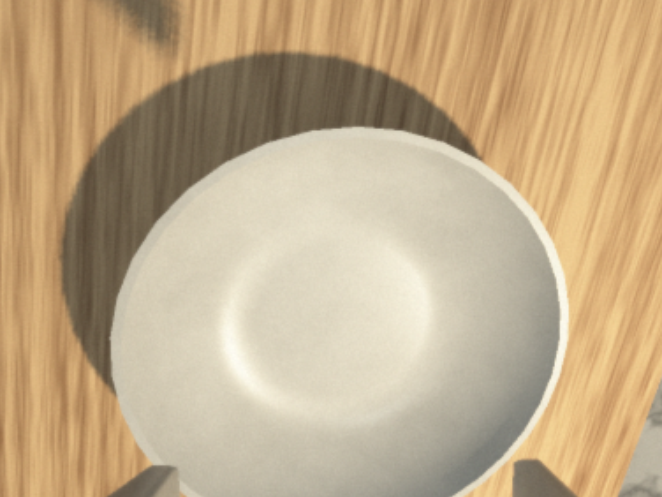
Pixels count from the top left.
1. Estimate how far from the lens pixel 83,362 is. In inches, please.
9.7in.
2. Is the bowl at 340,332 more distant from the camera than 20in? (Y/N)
N.
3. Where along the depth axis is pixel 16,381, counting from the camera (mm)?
247mm.
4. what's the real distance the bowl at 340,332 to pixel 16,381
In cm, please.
11.2cm.
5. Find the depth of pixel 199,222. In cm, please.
21.4cm.
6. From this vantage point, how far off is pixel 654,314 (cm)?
26.8cm.
